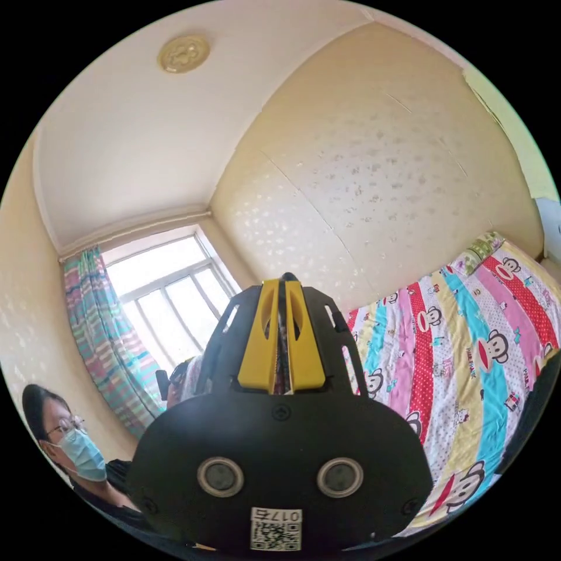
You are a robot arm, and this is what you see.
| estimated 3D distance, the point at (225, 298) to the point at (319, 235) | 1.60 meters. |
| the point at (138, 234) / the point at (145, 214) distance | 0.31 meters. |
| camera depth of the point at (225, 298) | 2.38 meters. |
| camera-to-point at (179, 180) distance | 1.65 meters. |
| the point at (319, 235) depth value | 1.68 meters. |
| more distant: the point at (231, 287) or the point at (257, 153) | The point at (231, 287). |
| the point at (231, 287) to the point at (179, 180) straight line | 1.72 meters. |
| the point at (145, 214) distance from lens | 1.73 meters. |
